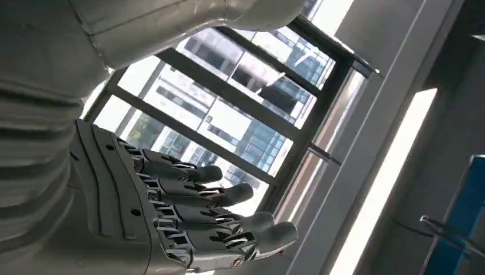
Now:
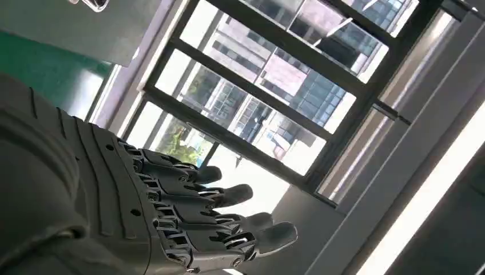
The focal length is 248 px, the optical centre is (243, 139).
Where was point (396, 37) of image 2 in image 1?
[321, 89]
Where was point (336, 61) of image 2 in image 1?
[276, 108]
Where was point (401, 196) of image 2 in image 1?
[341, 233]
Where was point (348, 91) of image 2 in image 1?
[285, 136]
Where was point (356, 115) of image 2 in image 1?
[294, 158]
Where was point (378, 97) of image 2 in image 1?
[312, 141]
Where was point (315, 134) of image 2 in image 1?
[259, 179]
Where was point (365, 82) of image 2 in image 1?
[300, 128]
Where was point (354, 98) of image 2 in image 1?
[292, 142]
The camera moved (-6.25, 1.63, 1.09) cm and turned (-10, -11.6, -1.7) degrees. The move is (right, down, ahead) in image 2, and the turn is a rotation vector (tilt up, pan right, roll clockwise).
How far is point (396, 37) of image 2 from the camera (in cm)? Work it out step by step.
In image 1: (321, 89)
Lens distortion: small
Corrected for the turn = (321, 89) rotated by (10, 11.6, 1.7) degrees = (390, 38)
Disparity in x = 390 − 396 = -6 px, too small to triangulate
Estimated depth ≈ 271.1 cm
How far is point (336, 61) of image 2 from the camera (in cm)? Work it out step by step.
In image 1: (276, 108)
Lens distortion: small
Corrected for the turn = (276, 108) rotated by (10, 11.6, 1.7) degrees = (333, 62)
Disparity in x = 333 − 336 = -3 px, too small to triangulate
Estimated depth ≈ 276.2 cm
